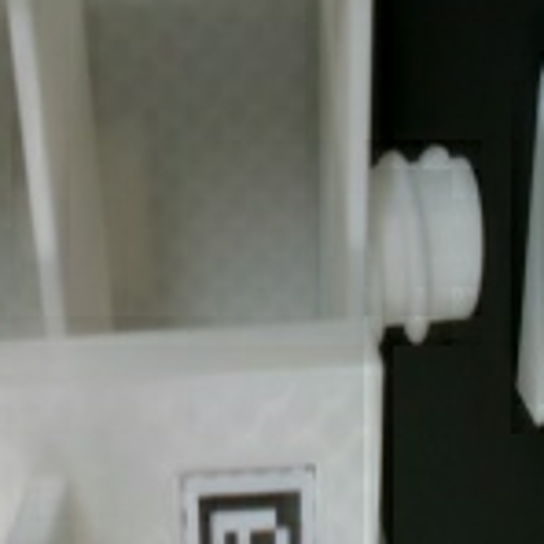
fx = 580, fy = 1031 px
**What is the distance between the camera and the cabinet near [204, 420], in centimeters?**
Roughly 11 cm

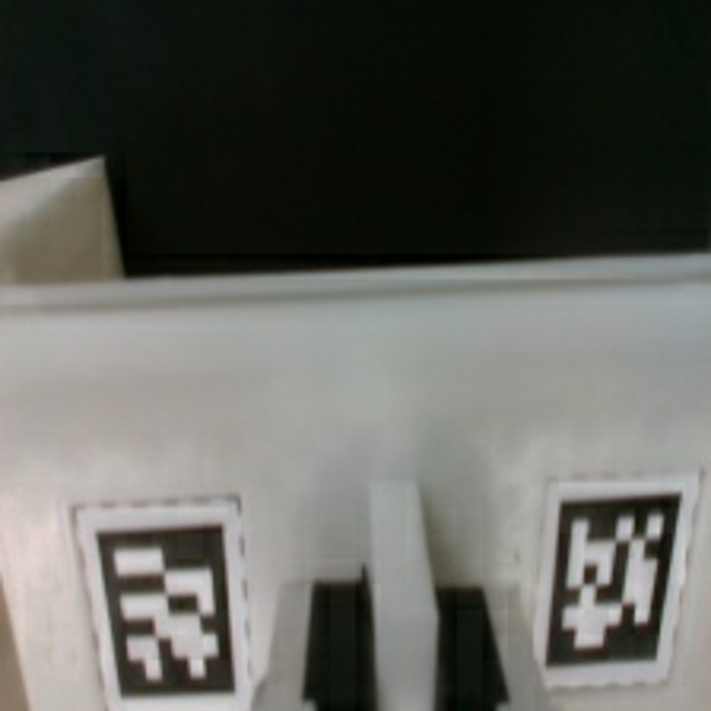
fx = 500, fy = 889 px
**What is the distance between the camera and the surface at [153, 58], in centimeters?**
Roughly 13 cm

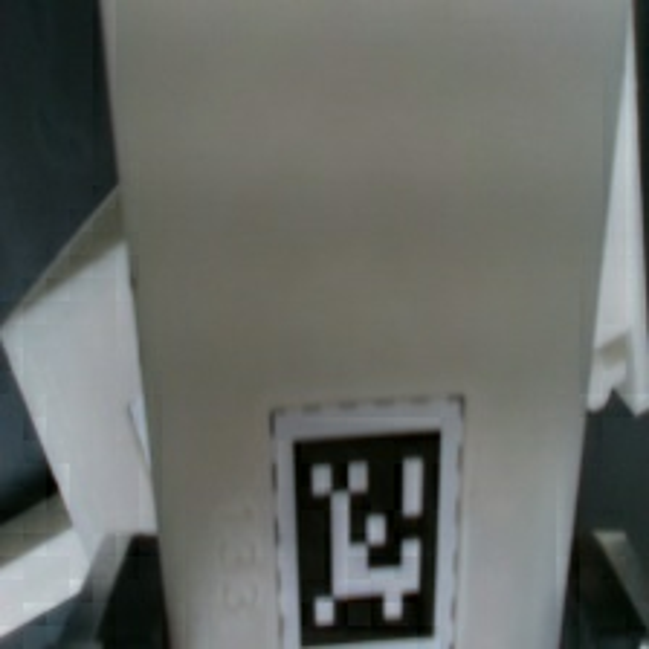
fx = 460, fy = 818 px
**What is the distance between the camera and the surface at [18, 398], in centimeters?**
Roughly 24 cm

